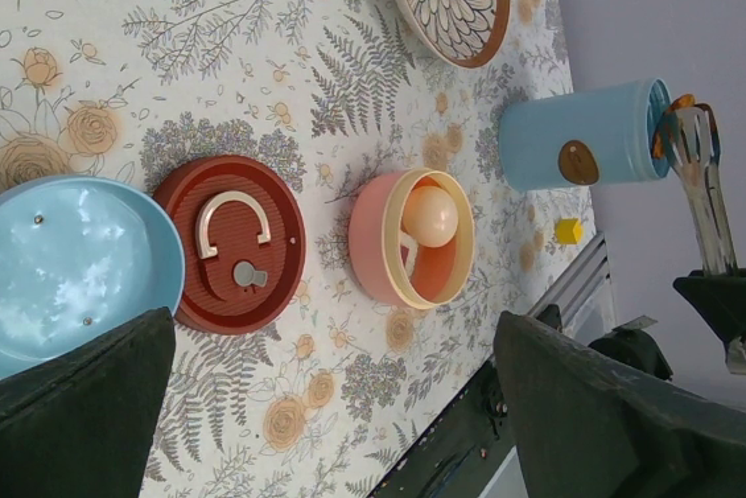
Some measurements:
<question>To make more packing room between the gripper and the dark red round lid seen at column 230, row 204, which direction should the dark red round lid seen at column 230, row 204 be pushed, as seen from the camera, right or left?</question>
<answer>Left.</answer>
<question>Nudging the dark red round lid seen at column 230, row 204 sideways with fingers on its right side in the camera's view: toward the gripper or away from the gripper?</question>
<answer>Away from the gripper.</answer>
